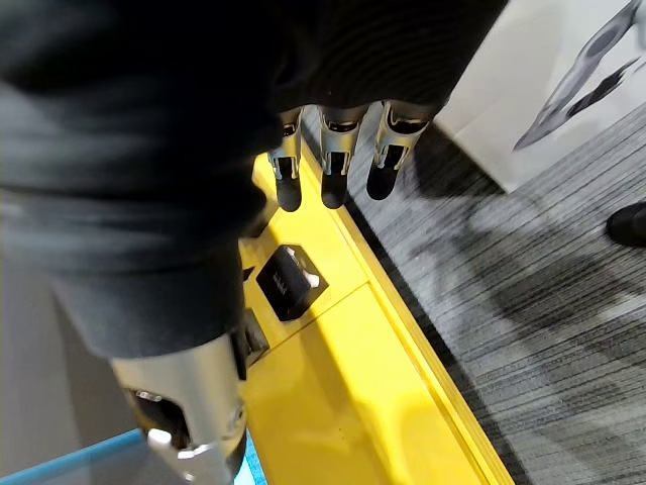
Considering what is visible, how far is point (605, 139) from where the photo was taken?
0.439 meters

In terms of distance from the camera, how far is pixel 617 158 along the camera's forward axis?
1.411 ft

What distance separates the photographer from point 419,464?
16.74 inches

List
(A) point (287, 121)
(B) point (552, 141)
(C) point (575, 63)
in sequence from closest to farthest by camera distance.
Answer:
1. (A) point (287, 121)
2. (C) point (575, 63)
3. (B) point (552, 141)

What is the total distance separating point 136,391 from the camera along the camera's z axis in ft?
0.212

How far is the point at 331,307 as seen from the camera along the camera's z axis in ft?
1.685

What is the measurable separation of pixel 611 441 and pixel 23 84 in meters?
0.693

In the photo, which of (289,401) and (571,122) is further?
(289,401)

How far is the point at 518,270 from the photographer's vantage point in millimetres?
515

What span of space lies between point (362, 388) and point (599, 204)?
1.466 ft

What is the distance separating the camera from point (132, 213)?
4.6 centimetres

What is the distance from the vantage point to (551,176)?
481 millimetres

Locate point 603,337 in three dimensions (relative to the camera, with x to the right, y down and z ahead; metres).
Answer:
(0.430, 0.120, 0.448)

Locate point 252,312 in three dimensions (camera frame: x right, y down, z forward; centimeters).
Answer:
(-12.2, 11.3, 62.0)

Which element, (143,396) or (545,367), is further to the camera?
(545,367)

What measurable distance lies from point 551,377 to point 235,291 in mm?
614

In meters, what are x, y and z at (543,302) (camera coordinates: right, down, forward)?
(0.374, 0.074, 0.494)

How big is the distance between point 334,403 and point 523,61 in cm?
50.3

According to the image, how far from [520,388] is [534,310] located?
0.448 ft

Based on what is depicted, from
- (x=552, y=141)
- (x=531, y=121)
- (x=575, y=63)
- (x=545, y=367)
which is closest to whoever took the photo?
(x=575, y=63)

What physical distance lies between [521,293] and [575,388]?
0.159 m

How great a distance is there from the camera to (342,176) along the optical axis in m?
0.180

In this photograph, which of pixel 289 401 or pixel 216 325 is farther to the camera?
pixel 289 401
